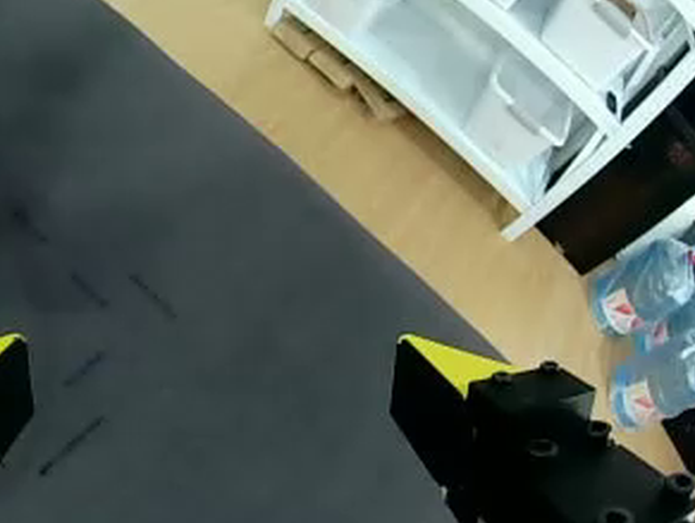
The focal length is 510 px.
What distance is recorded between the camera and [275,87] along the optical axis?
4.858ft

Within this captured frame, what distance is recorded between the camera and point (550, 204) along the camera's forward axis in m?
1.484

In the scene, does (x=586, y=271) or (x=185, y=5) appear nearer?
(x=185, y=5)

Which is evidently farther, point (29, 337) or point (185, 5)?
point (185, 5)

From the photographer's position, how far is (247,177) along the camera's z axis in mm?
423

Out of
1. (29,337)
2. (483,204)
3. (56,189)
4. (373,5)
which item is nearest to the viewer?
(29,337)

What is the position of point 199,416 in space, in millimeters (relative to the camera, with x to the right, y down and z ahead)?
(-95, 109, 325)

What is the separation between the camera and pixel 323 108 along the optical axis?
1.525 meters

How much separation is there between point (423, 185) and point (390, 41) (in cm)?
48.8

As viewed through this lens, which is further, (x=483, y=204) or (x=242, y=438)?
(x=483, y=204)

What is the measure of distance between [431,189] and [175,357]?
4.348 ft

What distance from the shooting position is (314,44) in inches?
62.54

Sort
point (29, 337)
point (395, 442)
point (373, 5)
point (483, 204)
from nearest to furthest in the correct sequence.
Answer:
point (29, 337) < point (395, 442) < point (373, 5) < point (483, 204)

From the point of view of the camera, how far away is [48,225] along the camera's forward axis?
0.325 meters

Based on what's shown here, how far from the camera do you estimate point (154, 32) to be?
1372mm

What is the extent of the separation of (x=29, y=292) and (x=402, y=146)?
1.414 metres

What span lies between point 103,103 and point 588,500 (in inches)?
17.46

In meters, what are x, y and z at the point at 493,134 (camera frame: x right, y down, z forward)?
(0.458, -0.366, 1.479)

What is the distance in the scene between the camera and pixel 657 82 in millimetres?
1327

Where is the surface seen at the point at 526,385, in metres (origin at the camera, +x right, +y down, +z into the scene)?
(0.032, 0.022, 0.083)

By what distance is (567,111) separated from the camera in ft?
4.746

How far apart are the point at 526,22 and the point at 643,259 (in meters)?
0.874

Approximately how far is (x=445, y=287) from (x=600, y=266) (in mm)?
692
